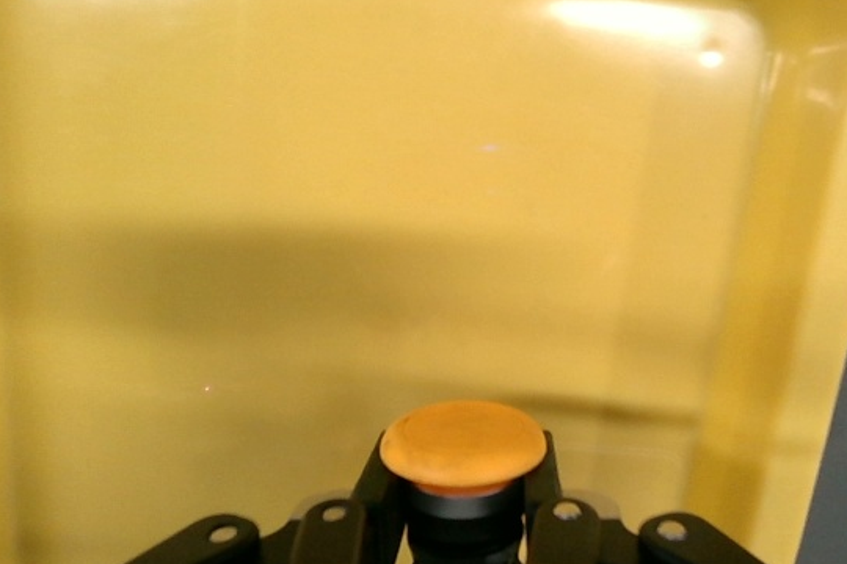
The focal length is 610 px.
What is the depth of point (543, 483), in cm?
13.2
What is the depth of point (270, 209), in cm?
17.9
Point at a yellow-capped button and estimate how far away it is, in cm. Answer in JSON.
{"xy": [460, 448], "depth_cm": 13.6}
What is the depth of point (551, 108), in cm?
17.4
